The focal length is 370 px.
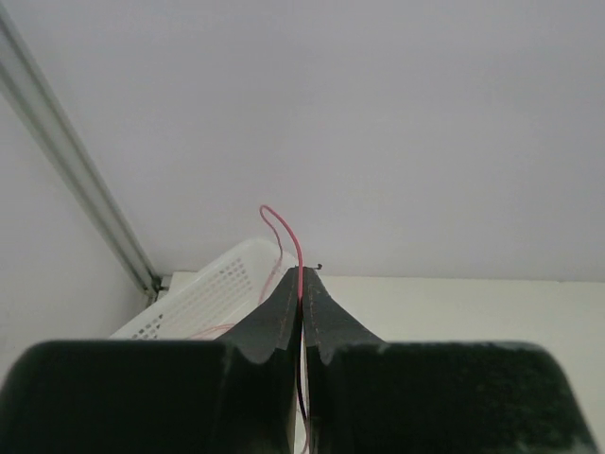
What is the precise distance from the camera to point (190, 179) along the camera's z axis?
478 mm

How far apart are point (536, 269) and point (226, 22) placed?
61.9 centimetres

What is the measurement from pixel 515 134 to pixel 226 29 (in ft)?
1.062

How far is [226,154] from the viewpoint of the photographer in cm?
44.1

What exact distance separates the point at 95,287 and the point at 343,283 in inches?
15.38

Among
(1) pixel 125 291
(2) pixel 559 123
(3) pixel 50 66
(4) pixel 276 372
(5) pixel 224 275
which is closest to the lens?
(4) pixel 276 372

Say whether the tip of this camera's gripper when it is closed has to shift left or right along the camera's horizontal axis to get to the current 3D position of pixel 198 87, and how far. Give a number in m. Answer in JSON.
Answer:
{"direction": "left", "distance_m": 0.092}

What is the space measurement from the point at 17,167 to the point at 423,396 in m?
0.456

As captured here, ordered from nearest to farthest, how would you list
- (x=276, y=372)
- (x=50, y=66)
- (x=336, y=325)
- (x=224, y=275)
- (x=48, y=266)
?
(x=276, y=372)
(x=336, y=325)
(x=50, y=66)
(x=48, y=266)
(x=224, y=275)

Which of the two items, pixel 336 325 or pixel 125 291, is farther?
pixel 125 291

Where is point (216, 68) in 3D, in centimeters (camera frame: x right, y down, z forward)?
(-7.1, -16.2, 35.4)

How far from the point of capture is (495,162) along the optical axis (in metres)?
0.435

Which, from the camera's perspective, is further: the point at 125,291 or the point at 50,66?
the point at 125,291

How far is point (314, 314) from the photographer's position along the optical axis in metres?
0.094

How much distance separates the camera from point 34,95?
1.207ft

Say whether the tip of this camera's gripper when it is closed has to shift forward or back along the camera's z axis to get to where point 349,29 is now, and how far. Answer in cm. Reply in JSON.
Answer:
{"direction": "forward", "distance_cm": 17.1}

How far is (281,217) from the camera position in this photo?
21.06 inches

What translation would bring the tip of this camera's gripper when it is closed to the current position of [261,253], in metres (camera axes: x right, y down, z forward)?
(-0.046, 0.007, 0.428)

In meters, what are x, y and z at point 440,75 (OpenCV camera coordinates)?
(0.144, -0.157, 0.350)

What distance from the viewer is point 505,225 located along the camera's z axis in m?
0.532

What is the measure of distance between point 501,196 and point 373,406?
0.533 meters

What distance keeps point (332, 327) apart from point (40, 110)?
0.422m

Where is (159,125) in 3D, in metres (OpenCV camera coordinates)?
(-0.146, -0.124, 0.410)

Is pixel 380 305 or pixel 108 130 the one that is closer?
pixel 108 130

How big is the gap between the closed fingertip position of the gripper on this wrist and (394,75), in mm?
286

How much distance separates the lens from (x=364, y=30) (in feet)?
1.051

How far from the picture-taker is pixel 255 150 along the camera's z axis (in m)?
0.436
